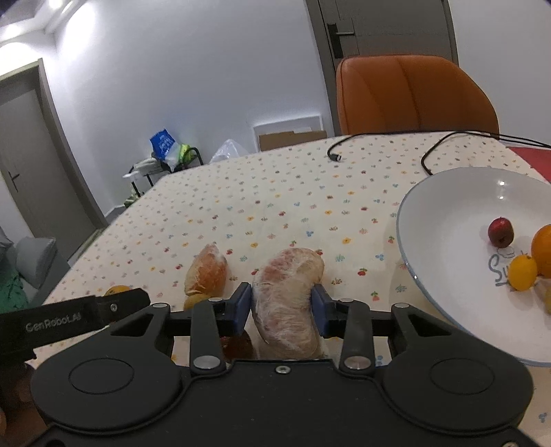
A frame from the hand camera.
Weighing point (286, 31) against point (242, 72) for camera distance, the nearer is point (286, 31).
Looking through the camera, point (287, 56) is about 1.29 meters away.
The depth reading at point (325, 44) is 1.20 meters.
